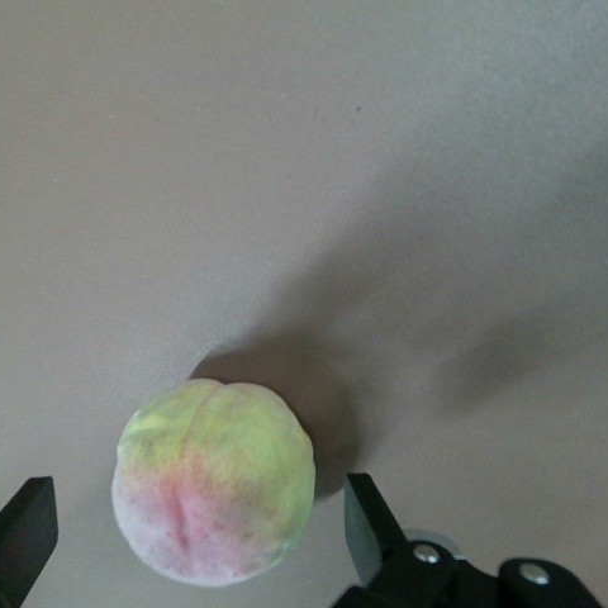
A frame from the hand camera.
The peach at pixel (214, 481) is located 5 mm from the end effector's fingertips.
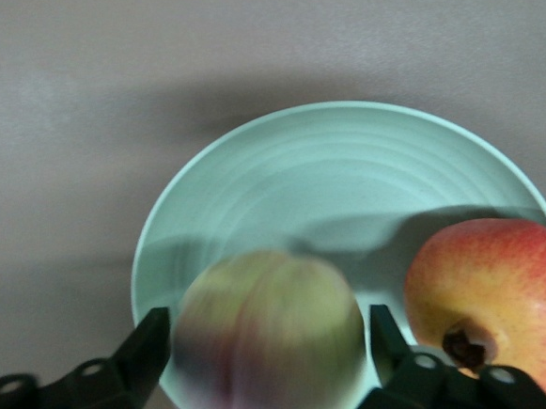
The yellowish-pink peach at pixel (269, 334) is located 53 mm from the end effector's fingertips.
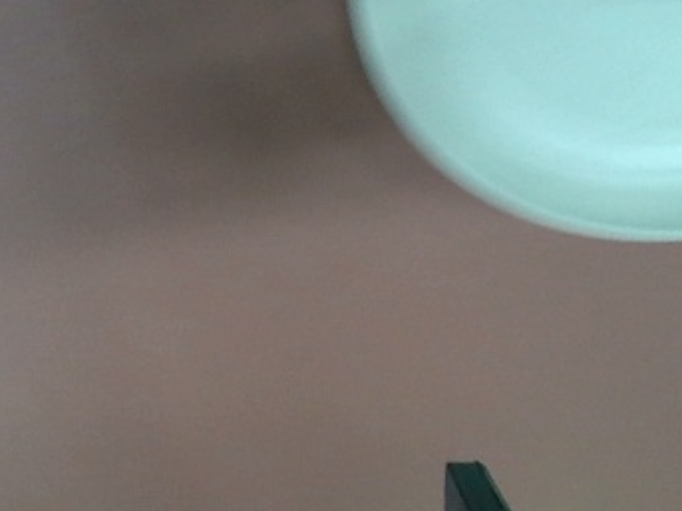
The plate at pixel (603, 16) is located 212 mm from the end effector's fingertips.
